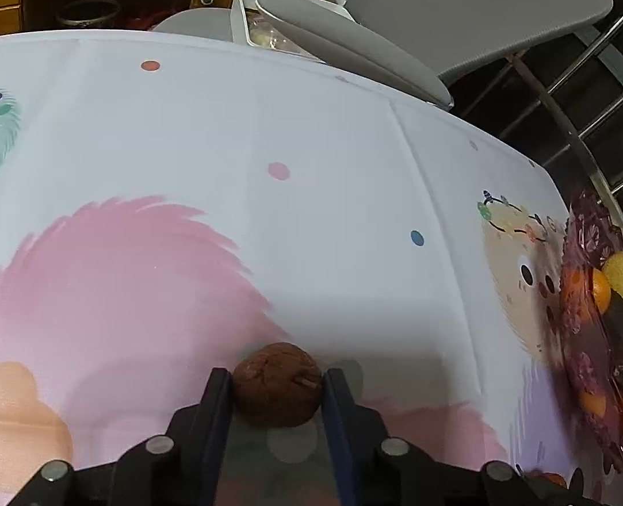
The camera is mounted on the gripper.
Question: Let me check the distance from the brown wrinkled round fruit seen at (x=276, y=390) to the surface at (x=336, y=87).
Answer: 23.0 cm.

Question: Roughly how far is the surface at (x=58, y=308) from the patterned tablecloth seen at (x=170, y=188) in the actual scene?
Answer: 7.4 cm.

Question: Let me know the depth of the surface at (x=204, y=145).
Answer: 17.3 cm.

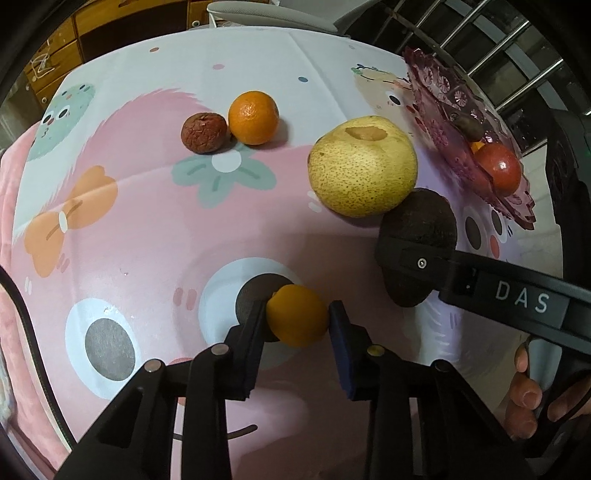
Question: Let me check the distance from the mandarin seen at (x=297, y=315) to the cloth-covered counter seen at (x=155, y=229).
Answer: 10.1 cm.

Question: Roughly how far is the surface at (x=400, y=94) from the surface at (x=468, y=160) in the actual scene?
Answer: 17.3 cm.

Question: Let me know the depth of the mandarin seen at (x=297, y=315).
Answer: 10.9 cm.

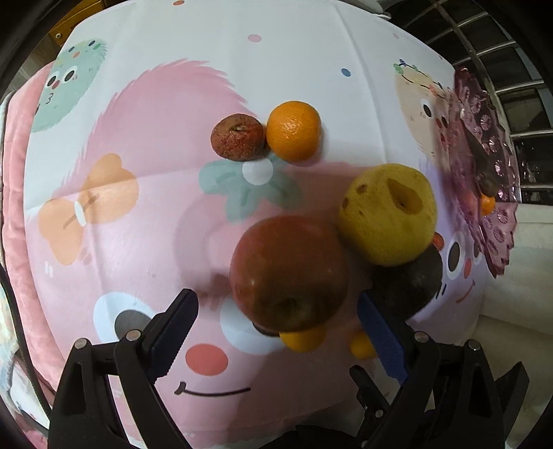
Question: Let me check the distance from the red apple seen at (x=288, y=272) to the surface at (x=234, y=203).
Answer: 6.7 cm.

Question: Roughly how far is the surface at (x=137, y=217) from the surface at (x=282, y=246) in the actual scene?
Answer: 10.1 cm.

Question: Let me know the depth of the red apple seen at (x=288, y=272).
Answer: 9.2 cm.

